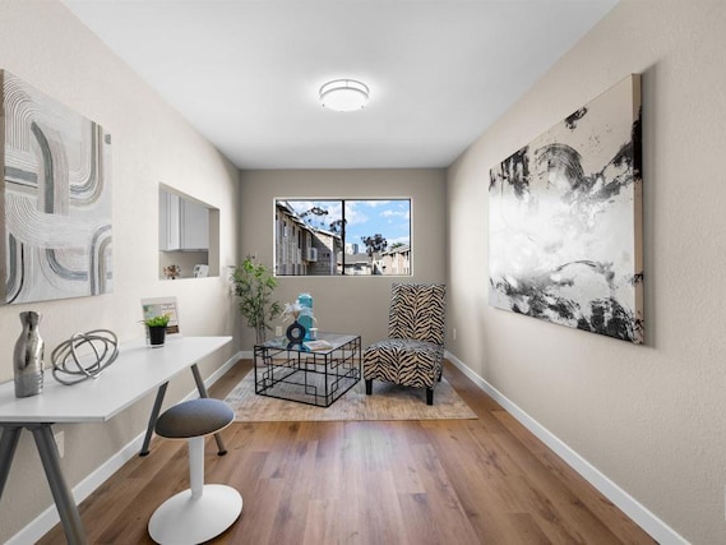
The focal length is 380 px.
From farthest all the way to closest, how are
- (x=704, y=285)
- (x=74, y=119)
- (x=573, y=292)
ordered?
(x=573, y=292), (x=74, y=119), (x=704, y=285)

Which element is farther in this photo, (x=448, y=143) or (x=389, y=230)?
(x=389, y=230)

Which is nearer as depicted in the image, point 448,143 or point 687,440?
point 687,440

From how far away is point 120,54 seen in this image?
2.24 m

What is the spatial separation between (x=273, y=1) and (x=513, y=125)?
80.7 inches

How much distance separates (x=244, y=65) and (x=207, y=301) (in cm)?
228

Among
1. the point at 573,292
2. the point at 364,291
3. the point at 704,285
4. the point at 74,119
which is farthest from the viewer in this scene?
the point at 364,291

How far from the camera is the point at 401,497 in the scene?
2015mm

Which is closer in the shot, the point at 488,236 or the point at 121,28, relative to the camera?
the point at 121,28

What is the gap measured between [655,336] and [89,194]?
9.32ft

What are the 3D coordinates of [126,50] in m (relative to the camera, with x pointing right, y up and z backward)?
(-1.41, 1.32, -2.21)

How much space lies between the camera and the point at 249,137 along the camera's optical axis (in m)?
3.71

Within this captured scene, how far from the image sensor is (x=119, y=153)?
7.52 feet

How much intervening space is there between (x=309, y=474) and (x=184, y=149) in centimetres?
275

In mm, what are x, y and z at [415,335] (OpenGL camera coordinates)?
(534, -646, -3971)

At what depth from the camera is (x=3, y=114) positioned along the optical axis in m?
1.45

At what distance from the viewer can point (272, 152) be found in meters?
4.22

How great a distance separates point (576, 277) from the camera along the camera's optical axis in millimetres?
2215

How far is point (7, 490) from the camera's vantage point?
149 centimetres

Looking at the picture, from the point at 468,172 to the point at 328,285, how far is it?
2.20 meters

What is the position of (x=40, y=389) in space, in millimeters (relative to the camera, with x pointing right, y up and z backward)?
(-1224, -445, -1390)

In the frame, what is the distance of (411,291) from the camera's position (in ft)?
13.6

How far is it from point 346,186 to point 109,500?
3998 millimetres
